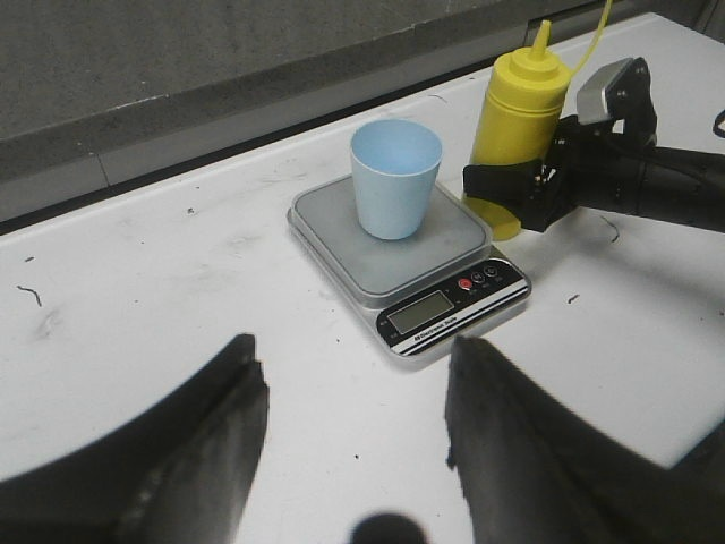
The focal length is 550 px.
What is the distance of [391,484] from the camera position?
0.374 m

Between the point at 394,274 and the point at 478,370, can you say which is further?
the point at 394,274

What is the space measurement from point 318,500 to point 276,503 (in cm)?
2.7

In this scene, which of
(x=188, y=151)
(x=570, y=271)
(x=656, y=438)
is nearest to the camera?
(x=656, y=438)

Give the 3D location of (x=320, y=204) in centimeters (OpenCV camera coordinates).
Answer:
(-4.0, -3.9, 51.1)

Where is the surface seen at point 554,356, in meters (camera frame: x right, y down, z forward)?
(0.154, 0.088, 0.449)

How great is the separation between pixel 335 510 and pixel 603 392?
219 mm

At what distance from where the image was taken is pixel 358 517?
0.359m

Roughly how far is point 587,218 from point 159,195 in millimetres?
438

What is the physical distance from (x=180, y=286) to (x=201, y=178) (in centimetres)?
14.9

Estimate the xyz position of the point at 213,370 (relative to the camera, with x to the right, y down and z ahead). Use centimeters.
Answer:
(-2.7, 2.2, 10.1)

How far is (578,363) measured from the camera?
0.444 meters

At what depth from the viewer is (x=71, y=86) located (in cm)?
50.5

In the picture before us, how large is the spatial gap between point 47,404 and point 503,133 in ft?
1.323

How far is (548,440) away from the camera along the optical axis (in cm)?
8.0

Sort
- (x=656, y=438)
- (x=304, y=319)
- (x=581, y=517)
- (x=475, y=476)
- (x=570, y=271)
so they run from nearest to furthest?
(x=581, y=517) → (x=475, y=476) → (x=656, y=438) → (x=304, y=319) → (x=570, y=271)

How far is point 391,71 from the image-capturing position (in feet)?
2.244

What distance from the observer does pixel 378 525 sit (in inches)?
14.02

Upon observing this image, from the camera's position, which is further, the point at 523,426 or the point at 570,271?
the point at 570,271

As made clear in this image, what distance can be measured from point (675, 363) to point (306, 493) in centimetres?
30.6

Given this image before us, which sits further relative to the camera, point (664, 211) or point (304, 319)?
point (304, 319)

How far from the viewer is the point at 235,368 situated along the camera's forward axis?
0.102 meters

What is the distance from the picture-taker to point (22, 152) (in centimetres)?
49.1
